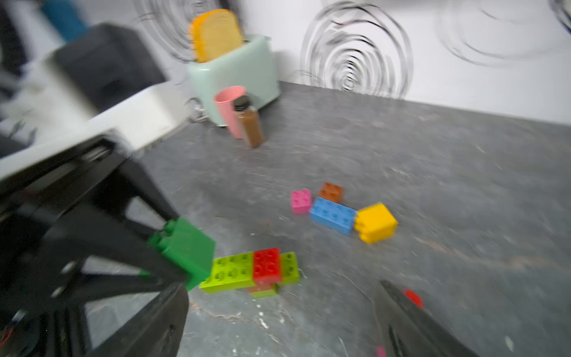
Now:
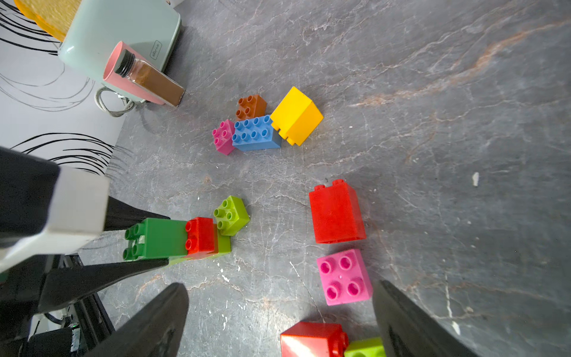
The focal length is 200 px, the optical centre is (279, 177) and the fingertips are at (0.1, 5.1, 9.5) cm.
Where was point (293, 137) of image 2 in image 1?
[369, 237]
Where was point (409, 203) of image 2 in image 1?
[457, 337]
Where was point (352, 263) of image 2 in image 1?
out of view
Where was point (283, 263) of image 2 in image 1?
[332, 336]
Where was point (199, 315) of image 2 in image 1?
[219, 349]
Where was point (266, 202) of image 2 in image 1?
[325, 273]
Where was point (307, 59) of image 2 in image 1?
[384, 186]
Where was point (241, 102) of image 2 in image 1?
[328, 186]
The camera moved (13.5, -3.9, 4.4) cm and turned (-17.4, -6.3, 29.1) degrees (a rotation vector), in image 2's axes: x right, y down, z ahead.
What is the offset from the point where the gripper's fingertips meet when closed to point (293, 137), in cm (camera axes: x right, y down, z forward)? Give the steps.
Match in image 1: (369, 237)
Lens distortion: small
Corrected for the turn = (369, 237) rotated by (17.4, 6.3, -29.1) degrees = (399, 120)
Parallax in x = 399 - 293 = 106 px
Pixels from centre = 399 - 279 = 120 px
Depth = (focal length * move right - pixels from centre * move ahead) / parallax = (200 * 13.5 - 120 * 4.4) / 106 = (2700 - 528) / 106 = 2172 / 106 = 20.5 cm
Right of the camera ≈ 1.4 cm
Down from the camera ≈ -3.8 cm
Offset = (right, down, depth) - fingertips = (1.4, -3.8, 20.5) - (0.1, 5.1, 9.5) = (1.3, -8.9, 11.0) cm
Is that point where the fingertips would close? no
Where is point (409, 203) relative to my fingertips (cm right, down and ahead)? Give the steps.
Match in image 1: (457, 337)
Lens distortion: small
Corrected for the turn = (457, 337) rotated by (17.4, 6.3, -29.1) degrees = (519, 165)
Parallax in x = 519 - 409 = 110 px
Pixels from centre = 519 - 279 = 240 px
Depth = (focal length * move right - pixels from centre * move ahead) / parallax = (200 * 13.5 - 240 * 4.4) / 110 = (2700 - 1056) / 110 = 1644 / 110 = 14.9 cm
Right of the camera = (x - centre x) * depth / focal length = (409 - 279) * 14.9 / 200 = 9.7 cm
Down from the camera = (y - centre y) * depth / focal length = (203 - 177) * 14.9 / 200 = 1.9 cm
Offset = (right, down, depth) - fingertips = (9.7, 1.9, 14.9) - (0.1, 5.1, 9.5) = (9.6, -3.2, 5.4) cm
Is that point where the fingertips would close? no
